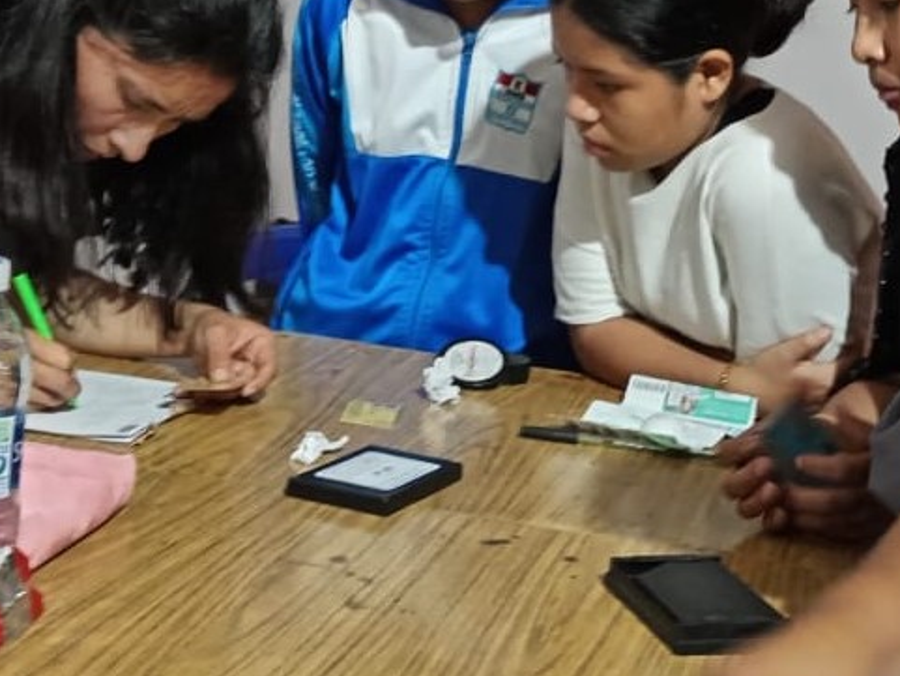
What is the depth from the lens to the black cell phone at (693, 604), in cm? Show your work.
Opposite edges: (604, 576), (783, 618)
Physical span across the view ≈ 13.8 cm
Span in the image = √((783 − 604)² + (618 − 576)²) = 184 px
Focal length ≈ 1670 px
Depth = focal length × physical span / span in the image = 1670 × 13.8 / 184 = 125.2 cm
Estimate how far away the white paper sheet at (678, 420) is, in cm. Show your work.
Opposite edges: (596, 400), (749, 429)
Physical span across the view ≈ 16.6 cm
Span in the image = √((749 − 596)² + (429 − 400)²) = 156 px
Depth = focal length × physical span / span in the image = 1670 × 16.6 / 156 = 177.7 cm
